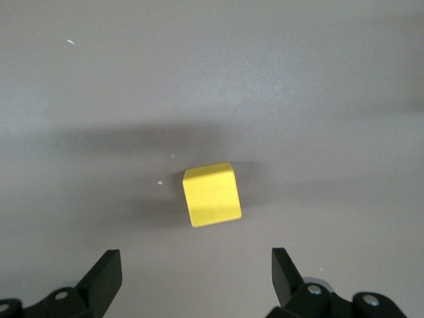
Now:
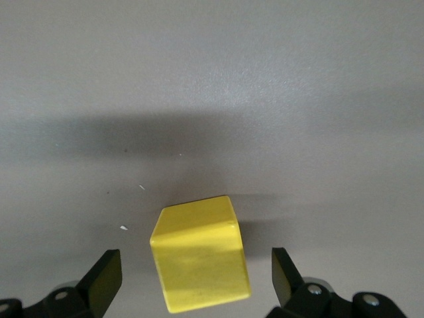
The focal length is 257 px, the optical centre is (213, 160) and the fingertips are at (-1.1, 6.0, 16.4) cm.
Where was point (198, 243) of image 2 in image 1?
[210, 183]
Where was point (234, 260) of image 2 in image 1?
[231, 193]
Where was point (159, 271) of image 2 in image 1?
[187, 199]
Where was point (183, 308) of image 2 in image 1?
[201, 223]
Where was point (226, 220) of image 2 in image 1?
[226, 170]
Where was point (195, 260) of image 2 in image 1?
[208, 193]
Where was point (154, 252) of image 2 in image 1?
[184, 187]
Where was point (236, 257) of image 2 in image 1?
[232, 191]
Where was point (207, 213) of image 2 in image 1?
[214, 169]
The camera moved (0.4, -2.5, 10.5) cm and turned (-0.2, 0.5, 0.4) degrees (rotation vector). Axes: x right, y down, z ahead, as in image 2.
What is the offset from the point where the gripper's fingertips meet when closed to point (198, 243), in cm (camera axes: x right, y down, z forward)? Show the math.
Same point in image 1: (210, 183)
Lens distortion: small
With the camera's turn undone = (210, 183) rotated by (0.2, -0.5, -0.4) degrees = (208, 182)
Disparity in y = 182 - 243 = -61 px
Pixels from centre = 182 - 160 = 22 px
Depth = (focal length × move down - pixels from centre × move ahead) / disparity = (257 × (-2.5) - 22 × 10.5) / (-61) = (-642.5 - 231) / (-61) = -873.5 / (-61) = 14.3 cm
Right of the camera = (x - centre x) × depth / focal length = (198 - 213) × 14.3 / 257 = -0.8 cm
Down from the camera = (y - centre y) × depth / focal length = (243 - 160) × 14.3 / 257 = 4.6 cm
Offset = (right, down, depth) - fingertips = (-0.8, 4.6, 14.3) - (-1.1, 6.0, 16.4) = (0.3, -1.4, -2.1) cm
Would closing now pinch that exact spot? maybe
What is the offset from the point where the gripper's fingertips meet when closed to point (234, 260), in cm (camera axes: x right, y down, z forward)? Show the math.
Same point in image 1: (231, 193)
Lens distortion: small
With the camera's turn undone = (231, 193) rotated by (0.2, -0.5, -0.4) degrees = (229, 192)
Disparity in y = 192 - 260 = -68 px
Pixels from centre = 192 - 160 = 32 px
Depth = (focal length × move down - pixels from centre × move ahead) / disparity = (257 × (-2.5) - 32 × 10.5) / (-68) = (-642.5 - 336) / (-68) = -978.5 / (-68) = 14.4 cm
Right of the camera = (x - centre x) × depth / focal length = (234 - 213) × 14.4 / 257 = 1.2 cm
Down from the camera = (y - centre y) × depth / focal length = (260 - 160) × 14.4 / 257 = 5.6 cm
Offset = (right, down, depth) - fingertips = (1.2, 5.6, 14.4) - (-1.1, 6.0, 16.4) = (2.3, -0.4, -2.0) cm
Would closing now pinch that exact spot? maybe
